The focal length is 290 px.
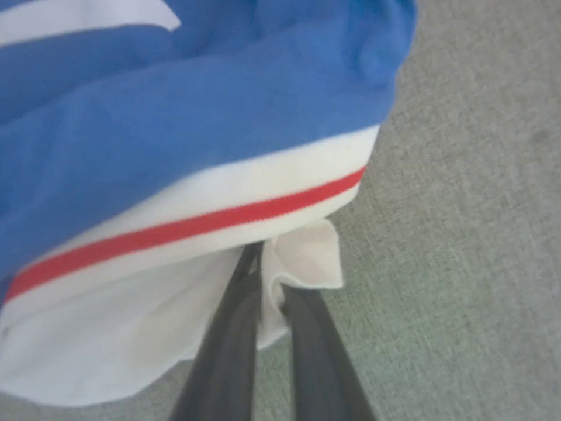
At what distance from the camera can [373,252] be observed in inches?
3.78

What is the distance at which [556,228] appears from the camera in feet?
0.327

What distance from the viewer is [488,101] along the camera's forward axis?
95 millimetres

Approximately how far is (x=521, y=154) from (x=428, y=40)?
0.048 metres

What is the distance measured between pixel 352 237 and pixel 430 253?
0.027 metres

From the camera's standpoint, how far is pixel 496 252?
3.88 inches

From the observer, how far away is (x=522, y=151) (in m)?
0.097

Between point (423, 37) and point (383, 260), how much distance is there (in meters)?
0.072

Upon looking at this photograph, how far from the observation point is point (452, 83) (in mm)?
94

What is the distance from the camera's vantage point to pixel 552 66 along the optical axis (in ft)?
0.316

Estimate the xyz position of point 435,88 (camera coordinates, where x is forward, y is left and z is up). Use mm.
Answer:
(94, -49, 39)

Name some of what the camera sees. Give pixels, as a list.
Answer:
- white sleeve (120, 333)

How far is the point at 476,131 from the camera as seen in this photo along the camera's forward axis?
0.096 metres

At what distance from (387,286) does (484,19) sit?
0.091 meters

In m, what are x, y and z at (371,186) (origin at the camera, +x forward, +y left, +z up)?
(0.095, -0.029, 0.008)
